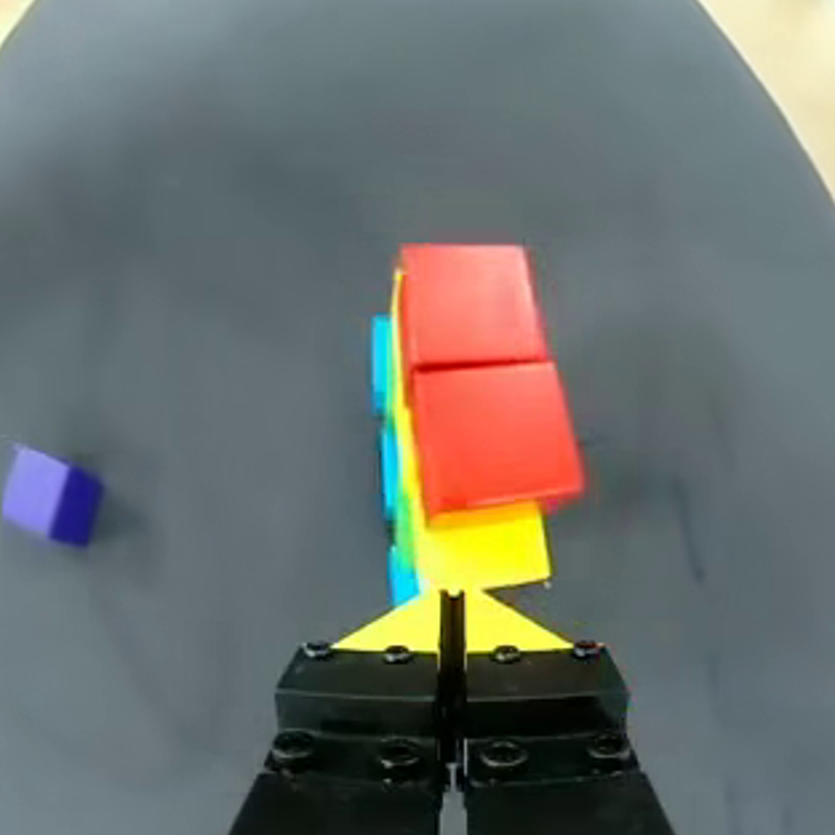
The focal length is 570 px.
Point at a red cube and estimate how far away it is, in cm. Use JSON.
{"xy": [494, 436], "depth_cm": 11.4}
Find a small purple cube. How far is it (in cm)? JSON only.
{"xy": [49, 500], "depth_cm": 16.6}
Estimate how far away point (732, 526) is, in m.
0.24
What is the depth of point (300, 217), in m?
0.27
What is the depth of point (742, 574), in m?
0.23
